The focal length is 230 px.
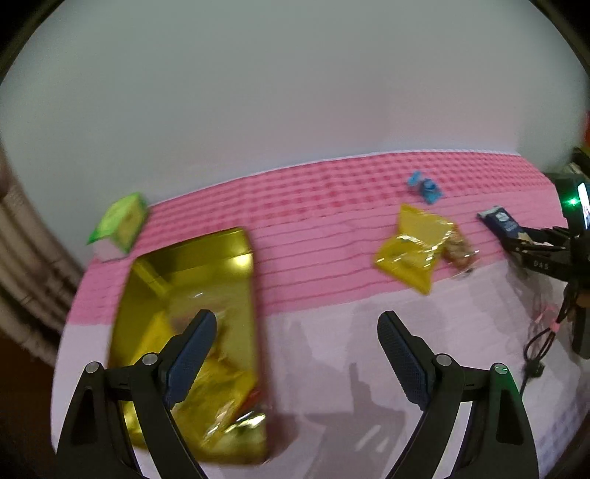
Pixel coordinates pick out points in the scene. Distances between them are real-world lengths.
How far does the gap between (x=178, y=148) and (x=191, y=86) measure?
0.422 ft

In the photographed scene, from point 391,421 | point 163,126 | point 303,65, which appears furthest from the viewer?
point 163,126

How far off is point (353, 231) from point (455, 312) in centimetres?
16.3

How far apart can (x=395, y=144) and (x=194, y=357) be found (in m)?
0.49

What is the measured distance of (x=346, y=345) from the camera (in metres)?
0.19

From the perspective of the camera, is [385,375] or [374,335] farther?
[374,335]

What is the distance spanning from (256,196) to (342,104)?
0.23 metres

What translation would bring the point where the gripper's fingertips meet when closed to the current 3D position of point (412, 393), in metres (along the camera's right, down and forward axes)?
(0.044, 0.020, -0.067)

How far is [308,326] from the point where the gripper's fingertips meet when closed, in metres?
0.09

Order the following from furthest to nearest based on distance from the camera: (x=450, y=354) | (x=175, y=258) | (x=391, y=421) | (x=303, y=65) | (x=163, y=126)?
1. (x=163, y=126)
2. (x=303, y=65)
3. (x=175, y=258)
4. (x=450, y=354)
5. (x=391, y=421)

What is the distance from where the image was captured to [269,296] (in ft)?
0.80

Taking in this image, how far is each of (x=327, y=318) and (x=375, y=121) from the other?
14.82 inches

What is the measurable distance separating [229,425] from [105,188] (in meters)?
0.57

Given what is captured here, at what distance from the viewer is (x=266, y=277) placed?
26.3 centimetres

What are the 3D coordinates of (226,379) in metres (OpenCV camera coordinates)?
(-0.049, 0.095, 0.139)

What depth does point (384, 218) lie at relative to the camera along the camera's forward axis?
0.29m

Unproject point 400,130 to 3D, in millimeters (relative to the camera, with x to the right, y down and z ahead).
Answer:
(217, -243, 385)

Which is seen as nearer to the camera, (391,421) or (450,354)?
(391,421)

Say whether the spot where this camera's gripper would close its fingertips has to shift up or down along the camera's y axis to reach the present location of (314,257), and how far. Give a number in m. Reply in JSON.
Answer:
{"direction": "up", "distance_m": 0.023}

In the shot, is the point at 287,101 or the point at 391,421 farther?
the point at 287,101

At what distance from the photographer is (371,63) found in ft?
0.94

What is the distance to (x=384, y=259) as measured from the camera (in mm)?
238

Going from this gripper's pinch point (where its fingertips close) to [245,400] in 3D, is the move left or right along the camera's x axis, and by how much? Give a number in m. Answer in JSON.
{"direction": "left", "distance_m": 0.036}

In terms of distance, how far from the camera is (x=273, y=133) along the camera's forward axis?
381 mm

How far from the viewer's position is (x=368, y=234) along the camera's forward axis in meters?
0.28

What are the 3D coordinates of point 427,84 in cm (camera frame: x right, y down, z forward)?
(26.5, -33.0, 30.7)

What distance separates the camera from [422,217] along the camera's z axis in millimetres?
236
